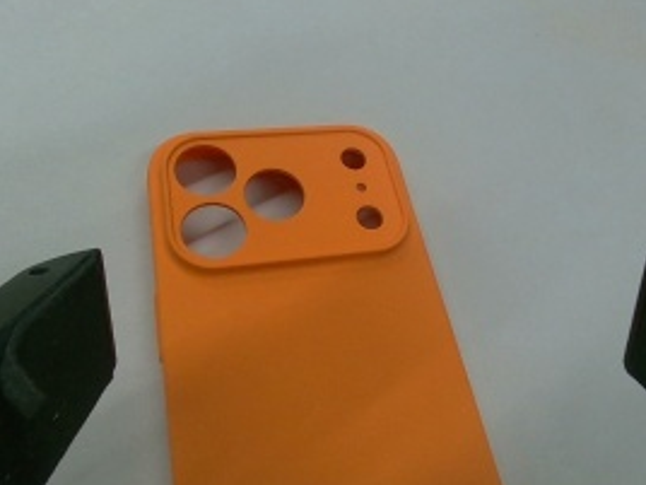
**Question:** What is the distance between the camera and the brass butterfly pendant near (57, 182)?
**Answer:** Brass butterfly pendant not found.

**Question:** How far away does the phone case near (309, 360) sit from the point where this was shot?
**Answer:** 13 centimeters.

